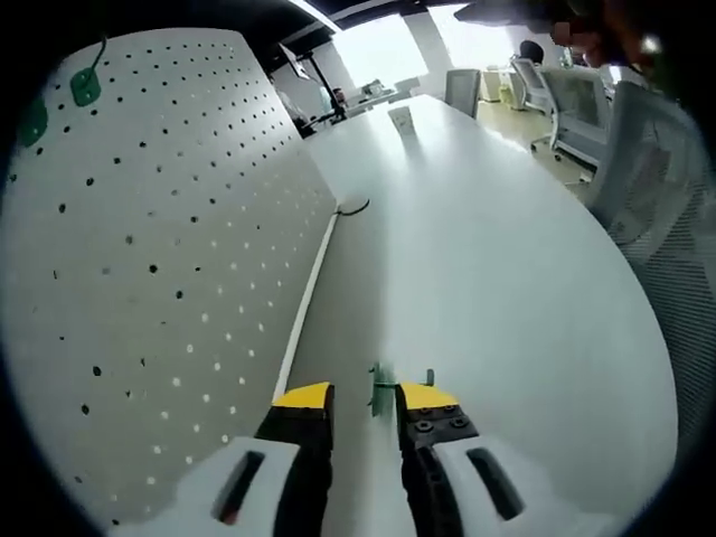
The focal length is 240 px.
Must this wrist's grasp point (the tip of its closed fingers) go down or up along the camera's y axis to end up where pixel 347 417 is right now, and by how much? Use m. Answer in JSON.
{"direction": "down", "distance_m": 0.058}

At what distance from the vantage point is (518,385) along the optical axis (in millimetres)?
120

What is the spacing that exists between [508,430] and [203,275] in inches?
9.15

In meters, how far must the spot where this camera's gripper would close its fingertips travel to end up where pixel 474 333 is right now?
0.096

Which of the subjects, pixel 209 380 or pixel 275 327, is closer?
pixel 209 380

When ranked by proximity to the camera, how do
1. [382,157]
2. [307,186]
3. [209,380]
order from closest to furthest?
[209,380], [307,186], [382,157]

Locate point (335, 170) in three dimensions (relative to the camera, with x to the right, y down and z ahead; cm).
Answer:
(-7.4, -27.6, 58.7)

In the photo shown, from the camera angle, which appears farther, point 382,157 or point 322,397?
point 382,157

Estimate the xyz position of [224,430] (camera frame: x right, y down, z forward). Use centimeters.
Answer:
(-10.1, 11.3, 12.2)

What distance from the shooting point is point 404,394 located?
0.302 feet

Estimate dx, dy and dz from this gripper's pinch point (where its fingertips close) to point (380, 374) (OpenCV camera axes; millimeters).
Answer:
(16, 24, 41)

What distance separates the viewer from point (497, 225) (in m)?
0.226

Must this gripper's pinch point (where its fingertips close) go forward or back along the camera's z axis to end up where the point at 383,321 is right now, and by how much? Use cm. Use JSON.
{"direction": "forward", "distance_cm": 8.3}

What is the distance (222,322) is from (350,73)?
567.2 centimetres

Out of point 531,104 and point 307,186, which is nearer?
point 307,186

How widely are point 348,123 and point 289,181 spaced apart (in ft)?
4.368

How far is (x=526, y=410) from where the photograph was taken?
107 mm

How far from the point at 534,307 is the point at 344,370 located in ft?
0.543

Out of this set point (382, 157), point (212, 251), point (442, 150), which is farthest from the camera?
point (382, 157)

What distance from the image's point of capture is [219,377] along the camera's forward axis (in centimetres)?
13.7

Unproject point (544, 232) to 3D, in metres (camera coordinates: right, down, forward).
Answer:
(0.190, -0.044, 0.191)

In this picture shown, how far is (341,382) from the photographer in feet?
0.590

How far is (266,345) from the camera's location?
19.1cm

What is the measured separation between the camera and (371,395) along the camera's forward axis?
0.150 meters

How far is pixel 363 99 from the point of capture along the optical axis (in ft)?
10.271

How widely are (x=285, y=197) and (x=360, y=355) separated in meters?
0.195

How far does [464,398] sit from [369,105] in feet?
11.950
